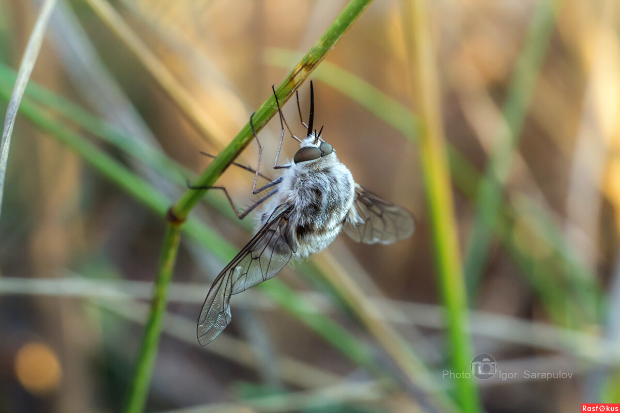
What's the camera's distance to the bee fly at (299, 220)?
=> 3.1 cm
